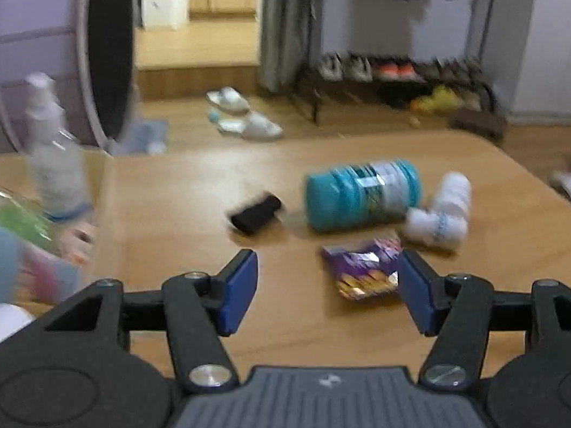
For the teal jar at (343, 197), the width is 1.9 inches.
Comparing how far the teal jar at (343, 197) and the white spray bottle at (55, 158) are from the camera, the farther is the teal jar.
